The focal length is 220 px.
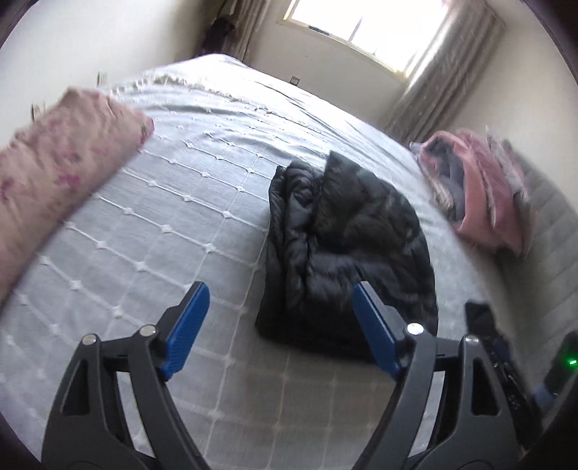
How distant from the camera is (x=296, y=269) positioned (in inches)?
9.14

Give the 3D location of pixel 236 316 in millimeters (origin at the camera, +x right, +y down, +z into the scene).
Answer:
(-53, 108, 255)

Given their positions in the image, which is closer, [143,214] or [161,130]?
[143,214]

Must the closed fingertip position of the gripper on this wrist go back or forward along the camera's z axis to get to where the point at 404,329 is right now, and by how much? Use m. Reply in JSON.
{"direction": "back", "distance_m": 0.058}

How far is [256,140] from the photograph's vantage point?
52.5 centimetres

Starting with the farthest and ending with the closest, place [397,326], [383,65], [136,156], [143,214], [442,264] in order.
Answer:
[383,65] → [442,264] → [136,156] → [143,214] → [397,326]

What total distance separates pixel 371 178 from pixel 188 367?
1.304 ft

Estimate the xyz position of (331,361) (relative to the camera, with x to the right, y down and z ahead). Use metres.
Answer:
(0.070, 0.179, 0.256)

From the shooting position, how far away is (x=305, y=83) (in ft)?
6.530

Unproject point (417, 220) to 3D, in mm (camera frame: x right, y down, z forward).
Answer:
(280, -18, 388)

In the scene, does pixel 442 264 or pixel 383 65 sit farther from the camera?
pixel 383 65

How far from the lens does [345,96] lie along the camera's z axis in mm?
2010

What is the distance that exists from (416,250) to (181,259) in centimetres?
36.7

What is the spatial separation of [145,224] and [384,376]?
42.8cm

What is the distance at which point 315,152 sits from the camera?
61.5cm

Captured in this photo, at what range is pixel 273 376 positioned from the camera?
221 mm

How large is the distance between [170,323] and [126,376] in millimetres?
187

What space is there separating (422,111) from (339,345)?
248.7cm

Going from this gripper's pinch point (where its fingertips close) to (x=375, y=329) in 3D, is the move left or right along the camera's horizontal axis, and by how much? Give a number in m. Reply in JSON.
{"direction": "right", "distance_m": 0.043}

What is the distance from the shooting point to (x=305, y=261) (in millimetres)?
242

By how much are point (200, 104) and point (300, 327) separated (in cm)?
65.1

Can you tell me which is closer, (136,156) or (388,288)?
(388,288)

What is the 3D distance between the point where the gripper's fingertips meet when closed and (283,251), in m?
0.129

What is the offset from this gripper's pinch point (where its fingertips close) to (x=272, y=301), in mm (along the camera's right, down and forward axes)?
(-7, 46, 108)

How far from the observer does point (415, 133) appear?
1888mm

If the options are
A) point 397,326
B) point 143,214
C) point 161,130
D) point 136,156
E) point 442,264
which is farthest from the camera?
point 442,264

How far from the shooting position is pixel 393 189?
386mm
